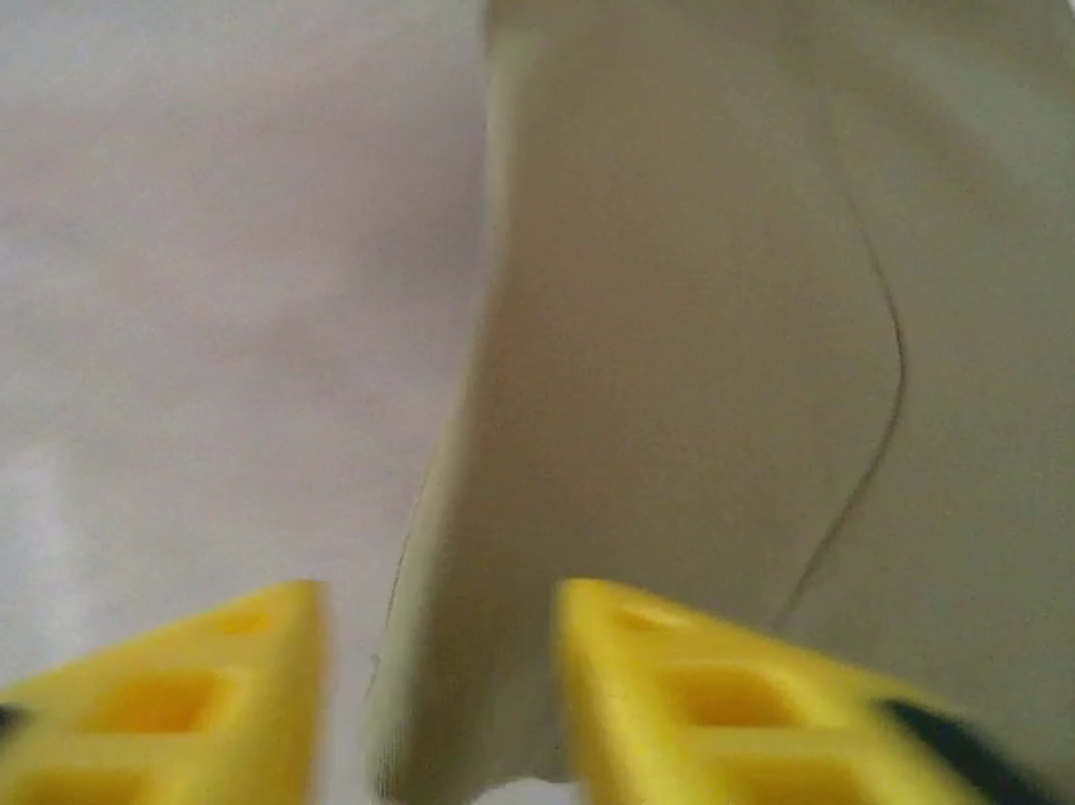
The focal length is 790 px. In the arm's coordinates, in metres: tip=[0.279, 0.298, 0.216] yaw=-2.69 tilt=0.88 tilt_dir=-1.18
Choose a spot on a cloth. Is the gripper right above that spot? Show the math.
Cloth: at (682, 346)
Where the gripper would land: (407, 656)
Gap right in the picture ≈ 0.097 m
Gap up in the picture ≈ 0.101 m
Picture right, in the arm's axes = (cos(yaw), sin(yaw)) = (cos(-2.69), sin(-2.69)) = (-0.900, -0.436)
Picture up, in the arm's axes = (-sin(yaw), cos(yaw)) = (0.436, -0.900)
Move = gap right * picture right + gap up * picture up = 0.097 * (-0.900, -0.436) + 0.101 * (0.436, -0.900) = (-0.043, -0.133) m
Goal = tip + move = (0.279, 0.298) + (-0.043, -0.133) = (0.236, 0.165) m
Distance to move = sqrt((-0.043)^2 + (-0.133)^2) = 0.140 m
Lined up (within 0.02 m)? 0.140 >= 0.02, so no
